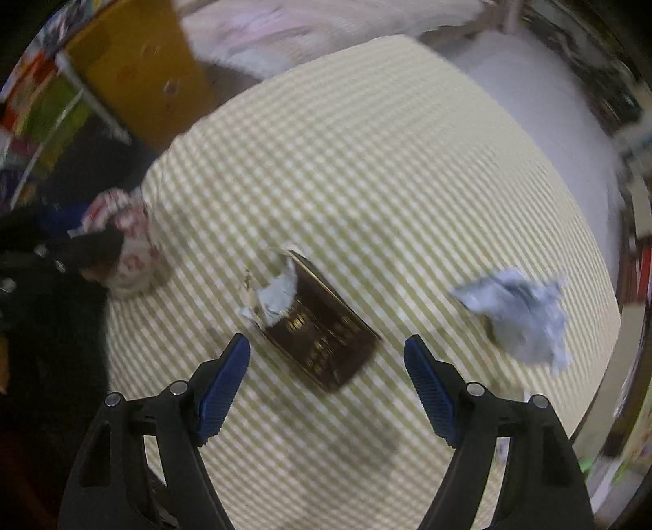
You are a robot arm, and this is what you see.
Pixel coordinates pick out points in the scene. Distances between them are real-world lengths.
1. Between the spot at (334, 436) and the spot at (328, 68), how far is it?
The spot at (328, 68) and the spot at (334, 436) are 30.1cm apart.
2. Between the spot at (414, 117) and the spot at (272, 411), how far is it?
The spot at (272, 411) and the spot at (414, 117) are 24.9cm apart.
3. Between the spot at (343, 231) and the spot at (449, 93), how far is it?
The spot at (449, 93) and the spot at (343, 231) are 19.5cm apart.
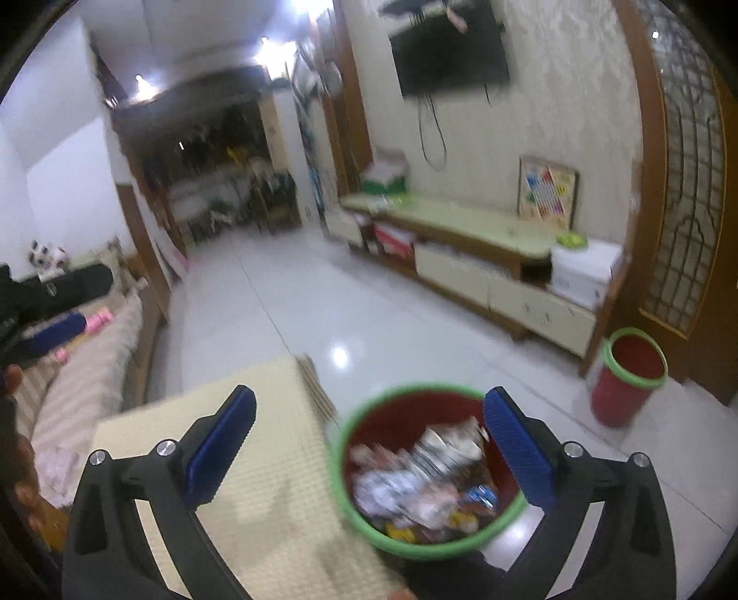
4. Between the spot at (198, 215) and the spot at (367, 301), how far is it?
The spot at (367, 301) and the spot at (198, 215) are 373.8cm apart.
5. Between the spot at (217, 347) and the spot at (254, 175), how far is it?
The spot at (254, 175) and the spot at (217, 347) are 242.4cm apart.
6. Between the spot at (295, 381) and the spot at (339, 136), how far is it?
The spot at (339, 136) and the spot at (295, 381) are 236.7cm apart.
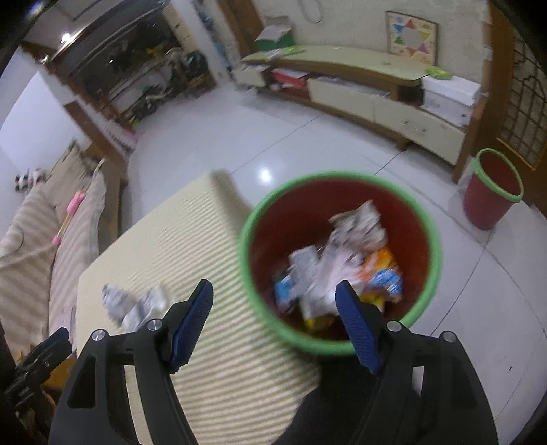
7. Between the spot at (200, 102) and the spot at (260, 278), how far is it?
The spot at (260, 278) and the spot at (200, 102) are 268.4cm apart.
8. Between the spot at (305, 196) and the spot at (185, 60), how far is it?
The spot at (185, 60) and the spot at (305, 196) are 306.9cm apart.
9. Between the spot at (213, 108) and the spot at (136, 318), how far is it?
The spot at (136, 318) and the spot at (213, 108) are 218.6cm apart.
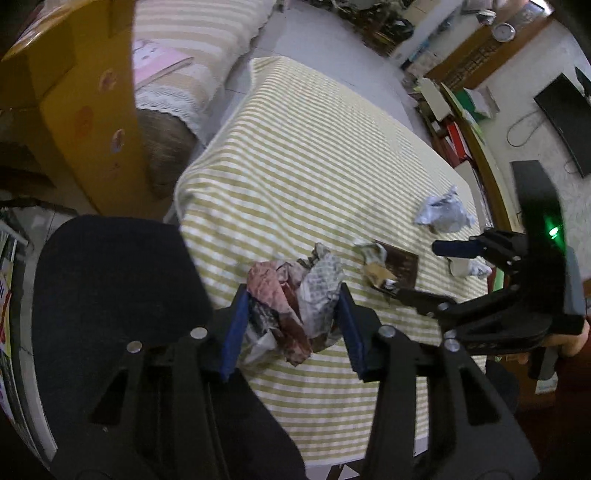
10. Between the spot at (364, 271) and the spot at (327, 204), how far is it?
The spot at (327, 204) and the spot at (364, 271) are 7.4cm apart.
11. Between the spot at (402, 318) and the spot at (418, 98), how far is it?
The spot at (418, 98) and the spot at (402, 318) are 233.5cm apart.
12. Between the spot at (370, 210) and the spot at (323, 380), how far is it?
The spot at (323, 380) and the spot at (370, 210) are 18.0cm apart.
